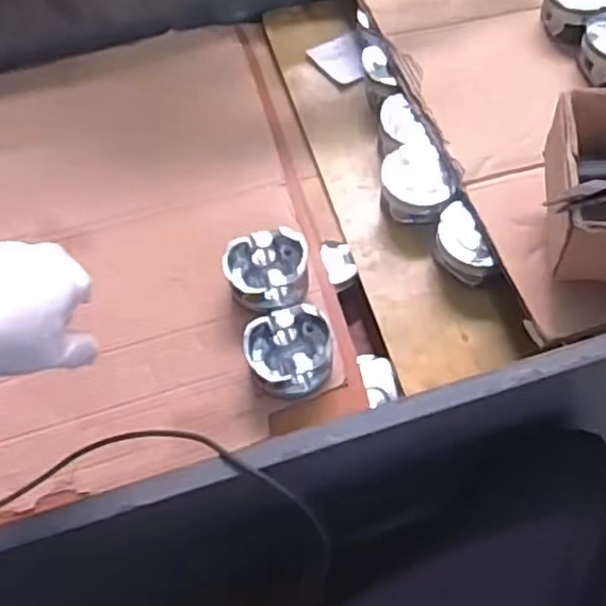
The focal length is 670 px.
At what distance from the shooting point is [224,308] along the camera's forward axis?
75.3 centimetres

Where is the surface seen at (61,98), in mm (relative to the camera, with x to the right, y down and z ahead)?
(-333, -286, 951)

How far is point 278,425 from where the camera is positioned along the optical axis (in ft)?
2.213

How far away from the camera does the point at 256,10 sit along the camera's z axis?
3.232 ft

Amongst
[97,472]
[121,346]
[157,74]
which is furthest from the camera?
[157,74]

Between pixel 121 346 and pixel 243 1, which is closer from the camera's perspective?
pixel 121 346

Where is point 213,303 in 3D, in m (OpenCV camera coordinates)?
(-0.097, -0.002, 0.759)

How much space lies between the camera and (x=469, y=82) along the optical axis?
2.617 feet

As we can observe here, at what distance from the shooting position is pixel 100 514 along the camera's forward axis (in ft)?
1.646

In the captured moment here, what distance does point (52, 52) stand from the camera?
96.9cm

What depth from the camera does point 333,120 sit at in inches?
33.28

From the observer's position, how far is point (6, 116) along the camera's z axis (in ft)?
3.070

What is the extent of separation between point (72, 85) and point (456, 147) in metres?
0.557

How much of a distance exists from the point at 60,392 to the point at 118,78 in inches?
18.77

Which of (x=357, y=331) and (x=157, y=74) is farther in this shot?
(x=157, y=74)

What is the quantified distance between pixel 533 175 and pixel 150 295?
0.444 m

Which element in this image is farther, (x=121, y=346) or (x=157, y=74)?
(x=157, y=74)

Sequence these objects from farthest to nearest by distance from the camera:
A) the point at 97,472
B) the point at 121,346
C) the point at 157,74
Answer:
1. the point at 157,74
2. the point at 121,346
3. the point at 97,472

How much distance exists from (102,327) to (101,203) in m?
0.183

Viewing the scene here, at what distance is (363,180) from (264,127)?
0.164m

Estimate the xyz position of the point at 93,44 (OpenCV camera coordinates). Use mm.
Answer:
(-297, -371, 969)

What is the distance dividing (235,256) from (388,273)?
6.70 inches

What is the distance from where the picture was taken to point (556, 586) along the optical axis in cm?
55.0
